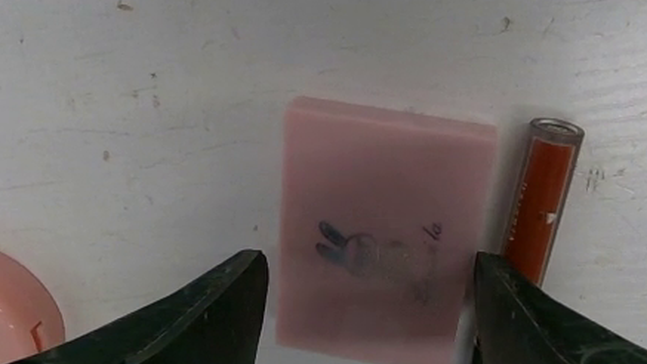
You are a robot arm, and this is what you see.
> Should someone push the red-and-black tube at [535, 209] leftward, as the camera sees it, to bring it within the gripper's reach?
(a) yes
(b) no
a
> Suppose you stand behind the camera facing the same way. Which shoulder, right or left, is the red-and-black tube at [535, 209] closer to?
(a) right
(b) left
a
